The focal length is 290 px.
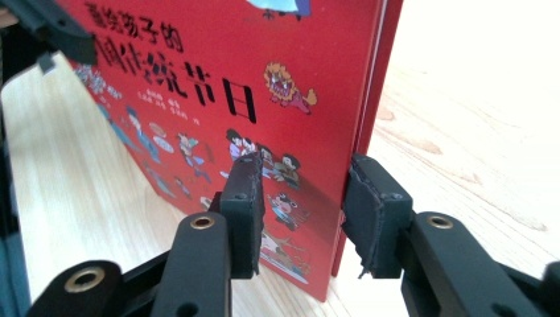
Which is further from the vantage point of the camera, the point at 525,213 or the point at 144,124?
the point at 525,213

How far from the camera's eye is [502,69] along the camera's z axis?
267 mm

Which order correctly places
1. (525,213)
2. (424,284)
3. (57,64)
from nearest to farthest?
(424,284), (525,213), (57,64)

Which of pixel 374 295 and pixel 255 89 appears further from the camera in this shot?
pixel 374 295

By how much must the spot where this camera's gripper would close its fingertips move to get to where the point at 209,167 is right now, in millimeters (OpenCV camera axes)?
(-49, -4, 53)

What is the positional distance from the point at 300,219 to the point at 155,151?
0.397 ft

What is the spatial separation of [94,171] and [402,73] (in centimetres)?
33.5

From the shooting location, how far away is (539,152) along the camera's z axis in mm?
222

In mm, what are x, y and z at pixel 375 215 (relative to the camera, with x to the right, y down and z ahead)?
(25, 15, 74)

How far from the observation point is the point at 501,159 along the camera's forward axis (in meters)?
0.225

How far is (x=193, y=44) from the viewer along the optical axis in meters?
0.088

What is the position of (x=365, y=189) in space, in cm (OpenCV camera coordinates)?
(2.4, 0.8, 8.0)

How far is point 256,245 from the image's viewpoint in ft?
0.259

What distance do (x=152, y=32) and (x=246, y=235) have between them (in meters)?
0.089

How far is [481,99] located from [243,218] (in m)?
0.272

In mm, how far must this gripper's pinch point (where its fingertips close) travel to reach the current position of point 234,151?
34

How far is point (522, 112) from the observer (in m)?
0.241

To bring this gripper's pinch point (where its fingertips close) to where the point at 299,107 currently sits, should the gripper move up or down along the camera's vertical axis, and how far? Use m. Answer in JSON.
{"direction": "up", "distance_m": 0.023}

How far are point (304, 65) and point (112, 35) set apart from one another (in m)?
0.106

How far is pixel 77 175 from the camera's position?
0.306m

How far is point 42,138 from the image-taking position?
1.146ft

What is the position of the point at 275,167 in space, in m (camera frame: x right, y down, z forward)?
(-0.001, 0.003, 0.109)

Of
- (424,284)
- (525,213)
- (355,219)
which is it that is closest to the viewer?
(424,284)

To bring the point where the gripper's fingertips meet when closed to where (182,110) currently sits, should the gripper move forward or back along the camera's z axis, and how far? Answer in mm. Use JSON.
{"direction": "forward", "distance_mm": 28}

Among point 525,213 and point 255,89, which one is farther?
point 525,213

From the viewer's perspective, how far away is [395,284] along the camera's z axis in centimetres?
19.7

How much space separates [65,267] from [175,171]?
155mm
